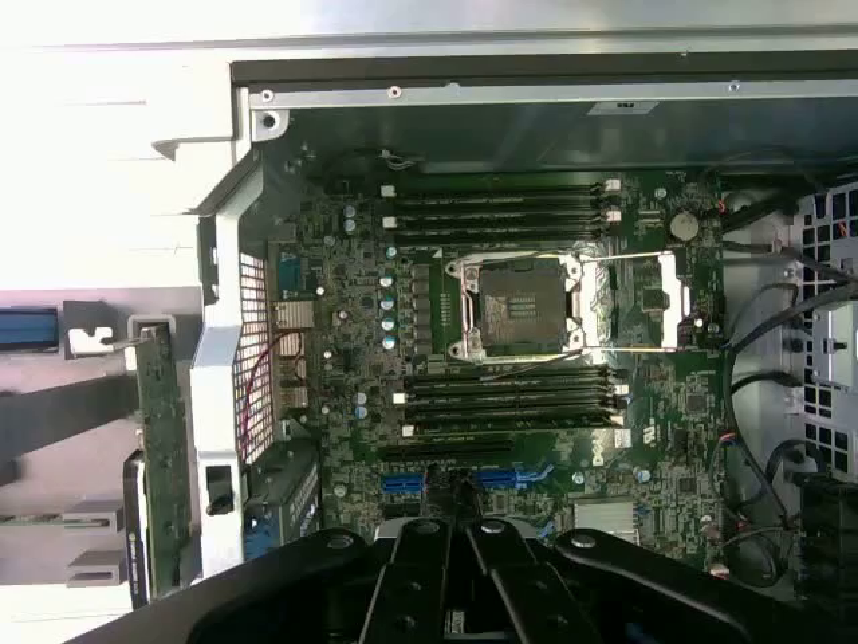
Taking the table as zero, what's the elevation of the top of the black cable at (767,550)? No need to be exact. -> About 30 mm
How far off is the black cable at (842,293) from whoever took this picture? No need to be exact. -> About 304 mm
